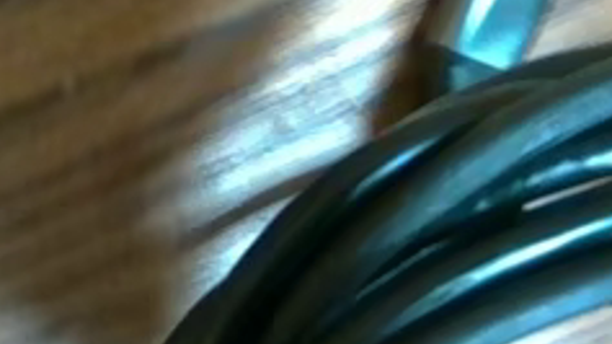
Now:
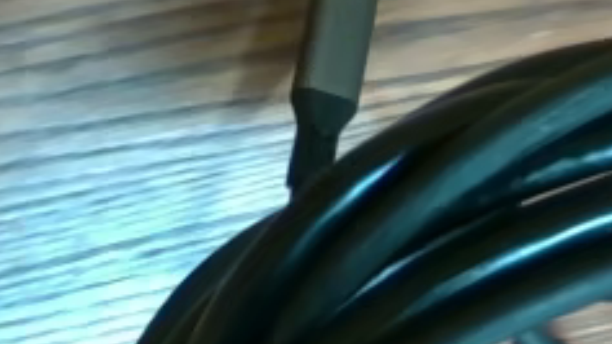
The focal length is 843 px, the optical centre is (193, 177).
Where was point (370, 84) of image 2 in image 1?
out of view
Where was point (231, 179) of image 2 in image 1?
hidden
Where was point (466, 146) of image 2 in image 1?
on the gripper
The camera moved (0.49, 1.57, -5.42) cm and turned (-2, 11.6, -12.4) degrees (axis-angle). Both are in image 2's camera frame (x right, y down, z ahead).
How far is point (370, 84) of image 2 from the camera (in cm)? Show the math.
Match in image 1: out of view, so can't triangulate
Estimated depth ≈ 16.7 cm
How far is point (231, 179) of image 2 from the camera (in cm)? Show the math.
Match in image 1: hidden, so can't triangulate
Estimated depth ≈ 17.1 cm
